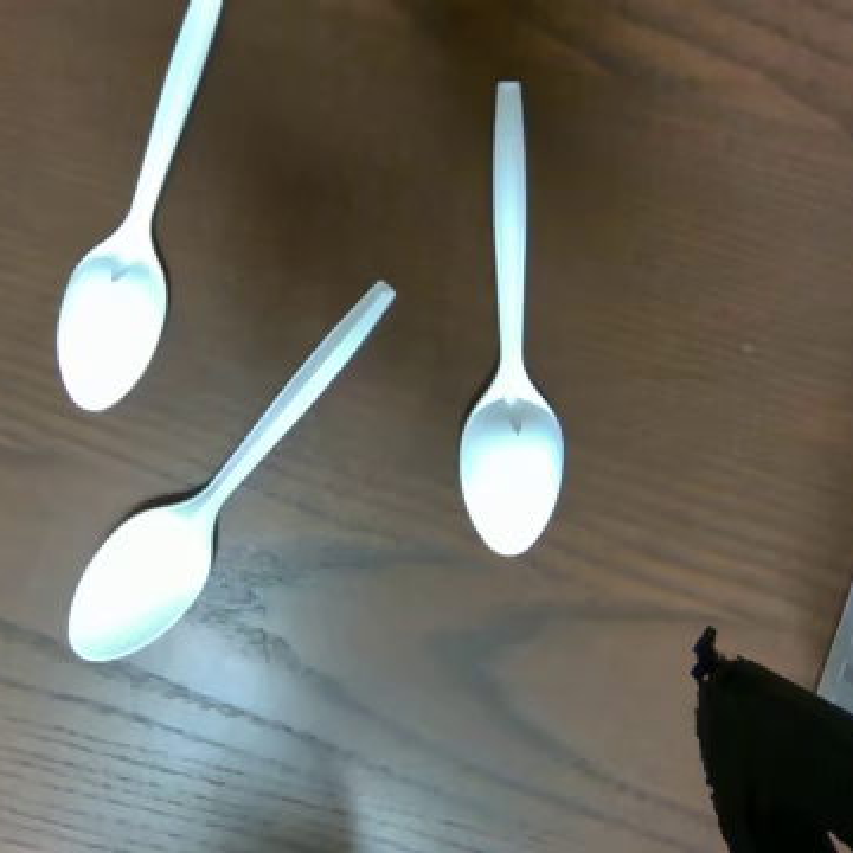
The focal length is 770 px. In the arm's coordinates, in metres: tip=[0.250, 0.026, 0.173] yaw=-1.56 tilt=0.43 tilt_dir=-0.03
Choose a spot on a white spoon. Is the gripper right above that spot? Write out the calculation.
White spoon: at (512, 434)
Spot straight below the gripper: (310, 505)
Gap right in the picture ≈ 0.072 m
Gap up in the picture ≈ 0.027 m
Picture right, in the arm's axes = (cos(yaw), sin(yaw)) = (cos(-1.56), sin(-1.56)) = (0.011, -1.000)
Picture up, in the arm's axes = (-sin(yaw), cos(yaw)) = (1.000, 0.011)
Move = gap right × picture right + gap up × picture up = 0.072 × (0.011, -1.000) + 0.027 × (1.000, 0.011) = (0.028, -0.072) m
New position = tip + move = (0.250, 0.026) + (0.028, -0.072) = (0.278, -0.046) m
Distance to move = √(0.028² + (-0.072)²) = 0.077 m
Lined up (within 0.02 m)? 0.077 ≥ 0.02, so no
